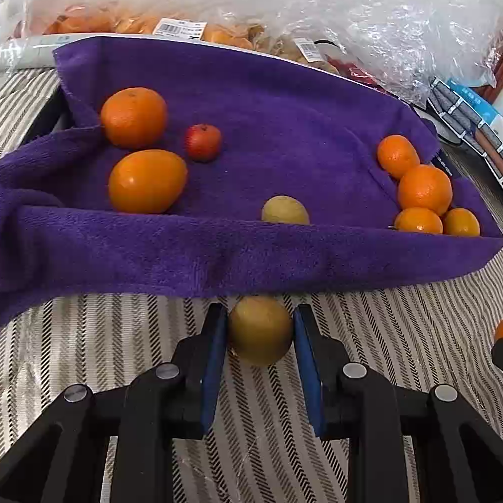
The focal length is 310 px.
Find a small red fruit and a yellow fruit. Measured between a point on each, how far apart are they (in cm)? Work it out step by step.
Small red fruit: at (203, 142), depth ≈ 17.0 cm
Yellow fruit: at (285, 211), depth ≈ 14.8 cm
Gap in the image plane ≈ 6.2 cm
Depth gap = 17.0 − 14.8 = 2.2 cm
Straight-line distance = √(gap in the image plane² + depth gap²) = √(6.2² + 2.2²) = 6.6 cm
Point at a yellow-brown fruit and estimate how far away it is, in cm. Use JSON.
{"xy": [259, 330], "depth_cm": 11.0}
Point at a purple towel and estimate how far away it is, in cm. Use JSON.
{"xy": [215, 253], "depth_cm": 11.7}
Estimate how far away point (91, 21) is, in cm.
24.9
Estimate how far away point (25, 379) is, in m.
0.08
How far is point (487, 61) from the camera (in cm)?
23.8
